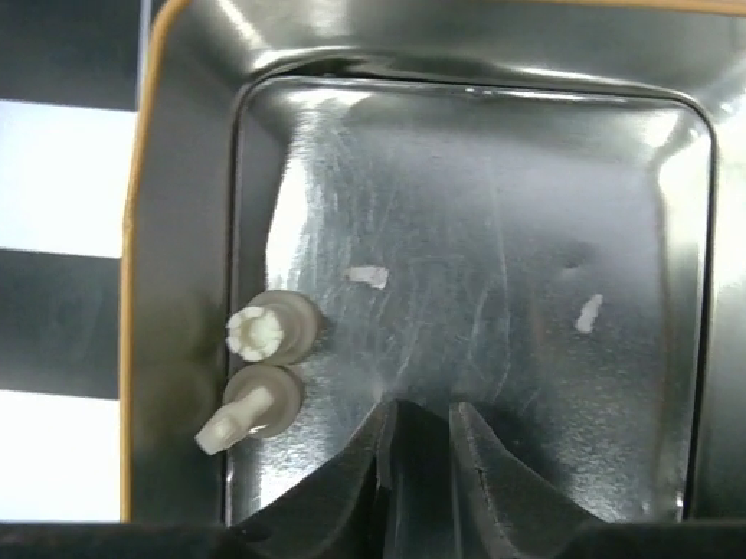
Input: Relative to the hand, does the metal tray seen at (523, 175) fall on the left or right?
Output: right
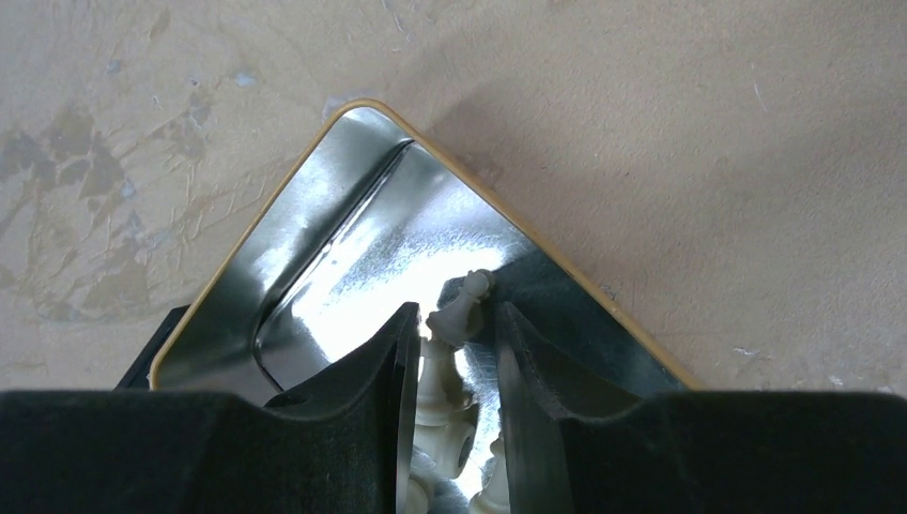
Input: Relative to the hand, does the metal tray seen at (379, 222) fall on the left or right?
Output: left
